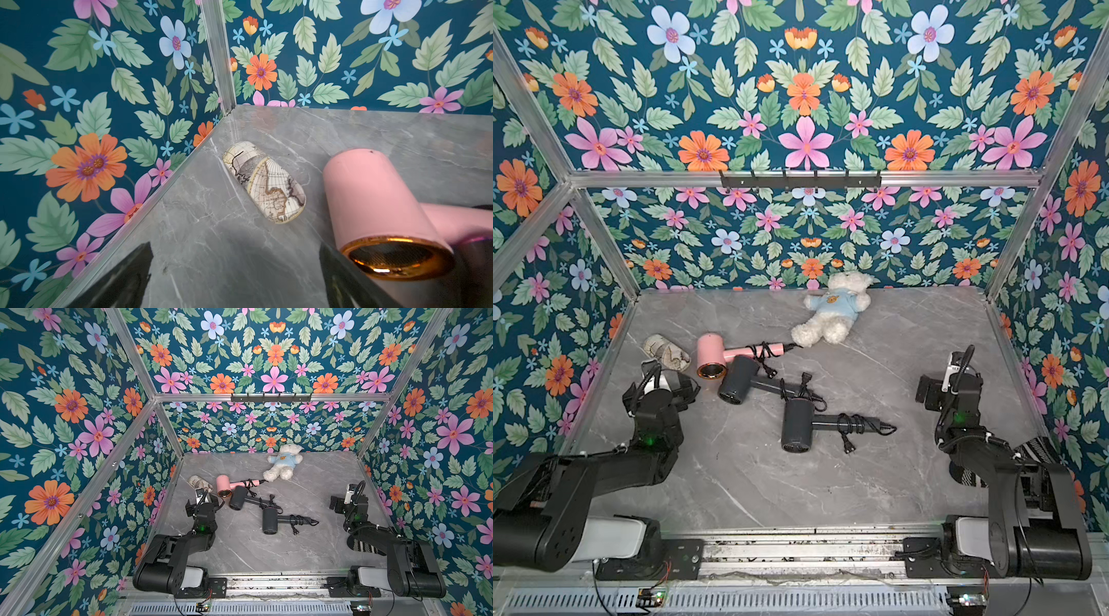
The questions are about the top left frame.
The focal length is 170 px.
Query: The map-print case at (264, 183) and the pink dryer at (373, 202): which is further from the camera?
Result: The map-print case
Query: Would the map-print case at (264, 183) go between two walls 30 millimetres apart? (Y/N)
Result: N
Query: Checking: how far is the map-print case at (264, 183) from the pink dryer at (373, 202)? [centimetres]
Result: 11.8 centimetres
